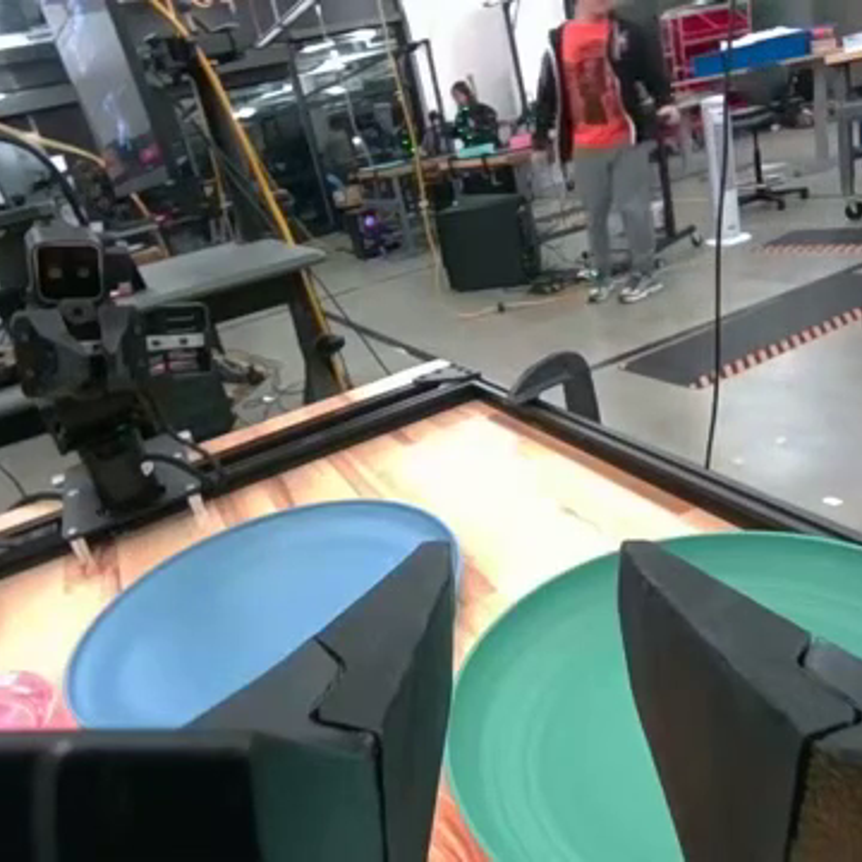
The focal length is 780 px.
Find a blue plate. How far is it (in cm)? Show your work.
Pixel: (243, 597)
Opposite edges: (69, 701), (415, 511)
Size in the image = sqrt((415 - 69)^2 + (701 - 511)^2) = 395 px
Real size: about 25.3 cm
Distance = focal length * real size / size in the image = 780 * 25.3 / 395 = 50.0 cm
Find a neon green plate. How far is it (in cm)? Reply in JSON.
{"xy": [551, 767], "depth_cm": 36.1}
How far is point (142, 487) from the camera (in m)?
0.72
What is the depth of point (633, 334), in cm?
343.0
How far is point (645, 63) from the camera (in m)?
3.64
